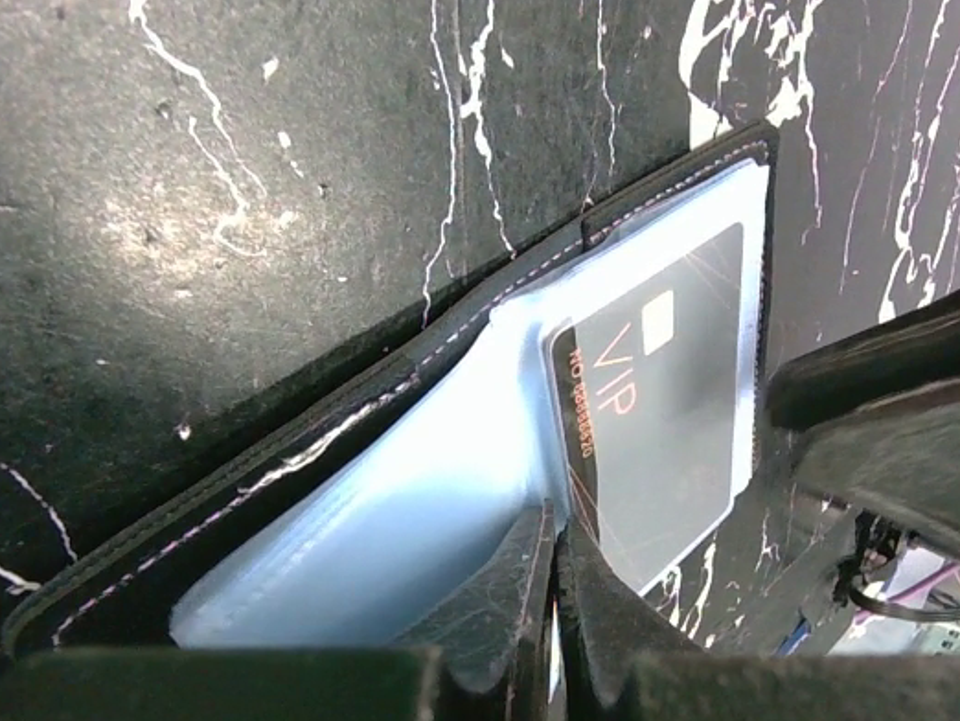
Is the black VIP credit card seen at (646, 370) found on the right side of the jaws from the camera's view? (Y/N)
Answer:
Y.
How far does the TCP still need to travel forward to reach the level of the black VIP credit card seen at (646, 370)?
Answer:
0.9 in.
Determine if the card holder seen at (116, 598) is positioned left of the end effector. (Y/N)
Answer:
Y.
